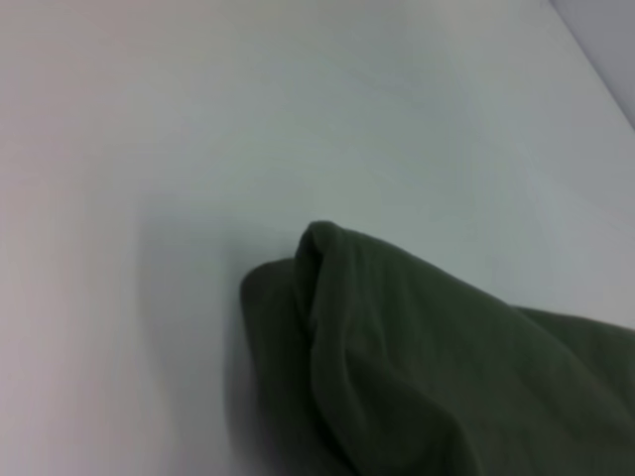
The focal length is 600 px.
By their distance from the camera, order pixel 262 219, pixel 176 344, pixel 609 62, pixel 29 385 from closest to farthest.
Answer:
1. pixel 29 385
2. pixel 176 344
3. pixel 262 219
4. pixel 609 62

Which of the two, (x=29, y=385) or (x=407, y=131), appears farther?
(x=407, y=131)

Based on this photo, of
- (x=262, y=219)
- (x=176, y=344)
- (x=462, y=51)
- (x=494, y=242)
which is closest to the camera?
(x=176, y=344)

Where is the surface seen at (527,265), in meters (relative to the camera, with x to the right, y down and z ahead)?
(0.148, 0.016, 0.414)

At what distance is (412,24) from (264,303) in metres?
0.409

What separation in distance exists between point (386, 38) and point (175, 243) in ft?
1.089

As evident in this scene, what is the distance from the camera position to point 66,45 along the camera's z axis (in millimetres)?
246

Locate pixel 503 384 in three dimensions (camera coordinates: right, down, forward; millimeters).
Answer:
(92, 68, 291)

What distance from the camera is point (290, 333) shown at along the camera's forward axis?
0.224 metres

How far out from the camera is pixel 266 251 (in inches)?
9.95

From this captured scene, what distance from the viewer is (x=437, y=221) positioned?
36.6 centimetres

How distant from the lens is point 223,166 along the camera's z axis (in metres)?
0.267

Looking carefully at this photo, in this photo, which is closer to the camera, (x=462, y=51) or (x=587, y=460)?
(x=587, y=460)

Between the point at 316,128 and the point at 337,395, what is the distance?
0.171m

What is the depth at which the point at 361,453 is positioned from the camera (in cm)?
20.9

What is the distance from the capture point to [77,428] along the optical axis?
0.541 feet

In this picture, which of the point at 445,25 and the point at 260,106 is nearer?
the point at 260,106

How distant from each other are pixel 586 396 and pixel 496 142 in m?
0.255

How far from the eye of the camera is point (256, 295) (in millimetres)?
227

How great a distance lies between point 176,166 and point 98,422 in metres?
0.112

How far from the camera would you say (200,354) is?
0.203 m

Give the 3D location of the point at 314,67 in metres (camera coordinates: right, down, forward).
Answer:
(0.002, -0.108, 0.377)

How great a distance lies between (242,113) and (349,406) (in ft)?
0.512
